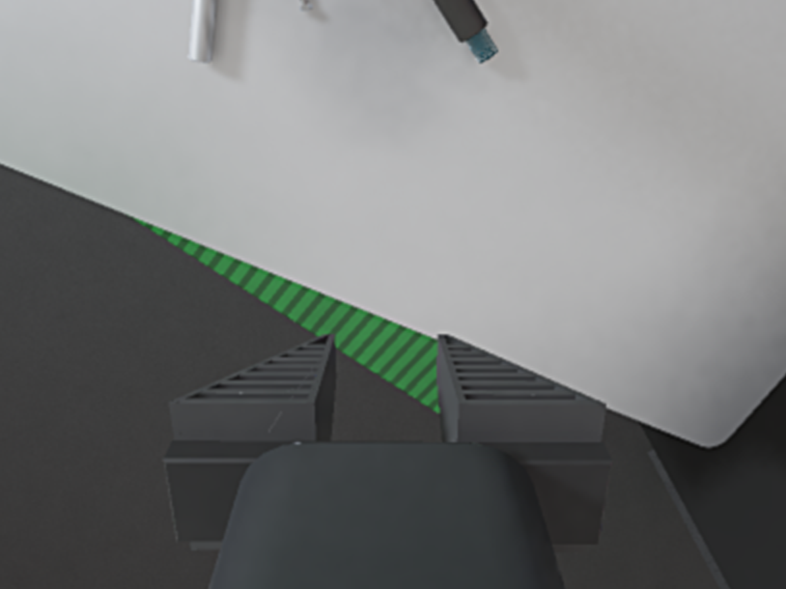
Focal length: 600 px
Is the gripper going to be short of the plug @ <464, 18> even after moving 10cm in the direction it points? yep
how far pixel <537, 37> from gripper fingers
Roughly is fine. About 23cm straight-line.
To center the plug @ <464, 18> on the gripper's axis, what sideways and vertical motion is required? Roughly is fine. About 4cm right and 8cm up.
